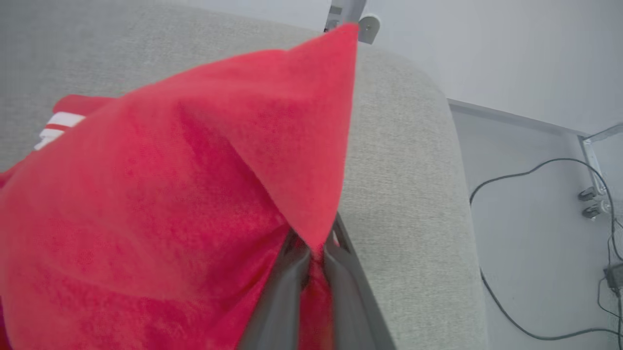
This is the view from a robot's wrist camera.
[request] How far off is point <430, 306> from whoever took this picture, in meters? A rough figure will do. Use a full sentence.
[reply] The camera is separated from point <430, 306> by 0.20m.
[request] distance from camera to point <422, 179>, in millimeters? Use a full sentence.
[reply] From the viewpoint of this photo, point <422, 179> is 254mm away.
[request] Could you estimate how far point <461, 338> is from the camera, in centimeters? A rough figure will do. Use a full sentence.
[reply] Relative to the camera, point <461, 338> sits at a depth of 20cm.
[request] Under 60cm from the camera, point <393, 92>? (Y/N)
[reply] Y.
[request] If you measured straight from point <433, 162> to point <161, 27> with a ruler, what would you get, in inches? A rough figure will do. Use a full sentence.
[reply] The 3D distance between point <433, 162> and point <161, 27> comes to 13in.
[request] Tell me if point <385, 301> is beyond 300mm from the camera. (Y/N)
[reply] N.
